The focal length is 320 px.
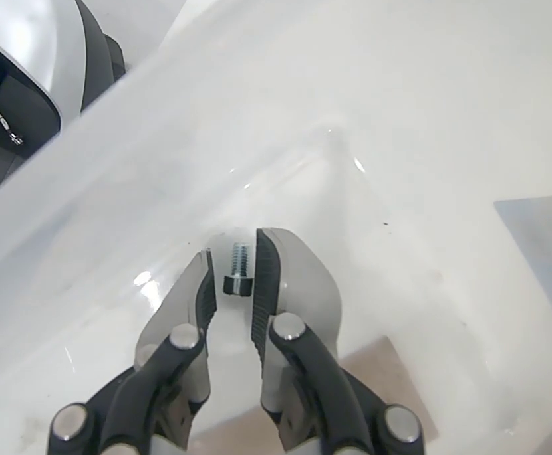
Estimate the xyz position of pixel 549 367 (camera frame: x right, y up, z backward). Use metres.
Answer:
(0.130, -0.066, -0.158)

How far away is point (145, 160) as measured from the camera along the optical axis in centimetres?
12.5

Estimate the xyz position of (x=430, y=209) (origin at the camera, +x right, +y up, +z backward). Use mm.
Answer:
(64, 8, -142)

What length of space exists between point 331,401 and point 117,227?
0.104 metres

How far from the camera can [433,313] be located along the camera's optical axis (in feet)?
0.481

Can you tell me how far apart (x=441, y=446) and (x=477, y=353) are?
0.050m

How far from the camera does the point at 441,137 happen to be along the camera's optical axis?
0.454 ft

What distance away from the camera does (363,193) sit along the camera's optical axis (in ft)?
0.452

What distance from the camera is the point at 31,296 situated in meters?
0.123

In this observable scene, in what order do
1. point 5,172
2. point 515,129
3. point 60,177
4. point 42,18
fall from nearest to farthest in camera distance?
point 60,177
point 515,129
point 42,18
point 5,172

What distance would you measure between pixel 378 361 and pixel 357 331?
0.017m

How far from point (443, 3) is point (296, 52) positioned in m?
0.057

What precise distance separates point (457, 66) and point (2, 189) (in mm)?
191

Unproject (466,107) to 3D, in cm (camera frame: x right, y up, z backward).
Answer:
(7.5, 4.7, -13.8)

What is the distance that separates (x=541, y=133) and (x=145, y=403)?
0.576 feet

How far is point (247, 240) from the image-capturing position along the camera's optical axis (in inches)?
5.27

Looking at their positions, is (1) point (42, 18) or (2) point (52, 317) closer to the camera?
(2) point (52, 317)

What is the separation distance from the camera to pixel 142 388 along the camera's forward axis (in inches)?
2.51

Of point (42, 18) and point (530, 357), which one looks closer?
point (530, 357)

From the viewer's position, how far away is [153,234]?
128 millimetres

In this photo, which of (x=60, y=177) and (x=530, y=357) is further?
(x=530, y=357)

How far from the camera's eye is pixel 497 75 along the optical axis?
0.453 ft

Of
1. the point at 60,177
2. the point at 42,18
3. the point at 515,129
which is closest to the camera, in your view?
the point at 60,177
